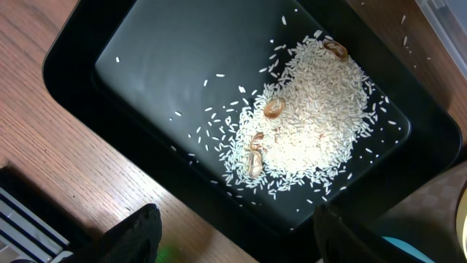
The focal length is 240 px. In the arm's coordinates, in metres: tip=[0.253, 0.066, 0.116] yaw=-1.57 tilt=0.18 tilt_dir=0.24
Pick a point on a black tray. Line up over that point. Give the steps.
Black tray: pixel (148, 41)
Going straight down, the gripper lands at: (240, 131)
Gap right in the picture ≈ -0.078 m
Gap up in the picture ≈ 0.076 m
Picture right, in the arm's axes = (cos(yaw), sin(yaw)) = (cos(-1.57), sin(-1.57)) = (0.001, -1.000)
Picture up, in the arm's axes = (-sin(yaw), cos(yaw)) = (1.000, 0.001)
Move = gap right * picture right + gap up * picture up = -0.078 * (0.001, -1.000) + 0.076 * (1.000, 0.001) = (0.076, 0.078) m
Target = tip + move = (0.253, 0.066) + (0.076, 0.078) = (0.329, 0.144) m
Distance to move = sqrt(0.076^2 + 0.078^2) = 0.109 m
Lined up before the move (within 0.02 m)? 0.109 >= 0.02, so no
